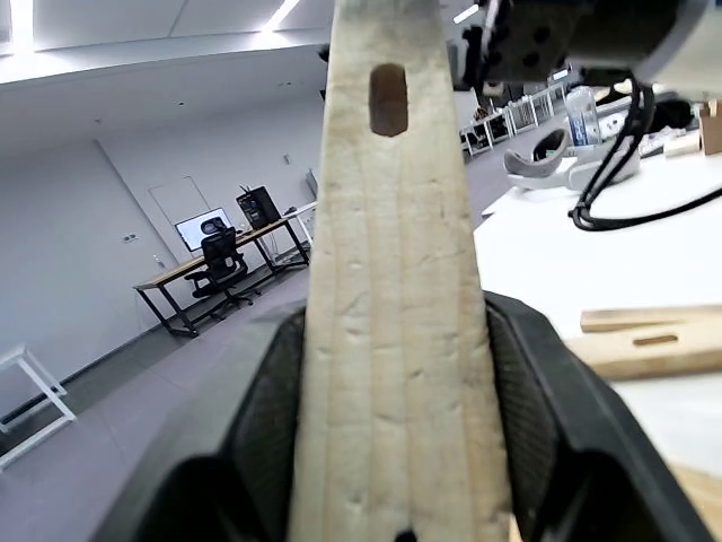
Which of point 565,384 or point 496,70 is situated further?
point 496,70

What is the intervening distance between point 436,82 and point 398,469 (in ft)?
0.341

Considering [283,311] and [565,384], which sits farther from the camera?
[283,311]

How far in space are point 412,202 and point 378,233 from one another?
0.48 inches

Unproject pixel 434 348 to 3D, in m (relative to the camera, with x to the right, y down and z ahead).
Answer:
(0.013, 0.013, 0.073)

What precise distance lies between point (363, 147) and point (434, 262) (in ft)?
0.130

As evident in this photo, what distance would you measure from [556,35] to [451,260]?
114 millimetres

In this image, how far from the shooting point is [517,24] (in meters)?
0.126

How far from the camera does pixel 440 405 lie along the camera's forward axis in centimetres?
6.8

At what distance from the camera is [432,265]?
0.081 m

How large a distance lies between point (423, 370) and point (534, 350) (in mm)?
22

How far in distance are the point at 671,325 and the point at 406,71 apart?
1.023 ft

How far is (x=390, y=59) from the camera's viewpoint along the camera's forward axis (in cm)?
10.6

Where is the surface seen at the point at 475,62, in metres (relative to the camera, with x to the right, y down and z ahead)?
(0.050, -0.110, 0.167)

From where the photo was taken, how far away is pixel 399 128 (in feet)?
0.343

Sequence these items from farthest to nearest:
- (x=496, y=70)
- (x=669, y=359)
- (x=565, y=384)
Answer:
(x=669, y=359)
(x=496, y=70)
(x=565, y=384)

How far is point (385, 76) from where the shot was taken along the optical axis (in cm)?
10.7

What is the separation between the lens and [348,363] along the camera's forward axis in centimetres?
7.3

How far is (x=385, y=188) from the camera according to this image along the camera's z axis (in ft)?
0.294

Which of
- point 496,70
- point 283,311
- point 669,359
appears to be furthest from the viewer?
point 669,359

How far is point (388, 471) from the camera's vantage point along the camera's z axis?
0.212 ft

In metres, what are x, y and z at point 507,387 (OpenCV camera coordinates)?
(0.026, 0.019, 0.066)
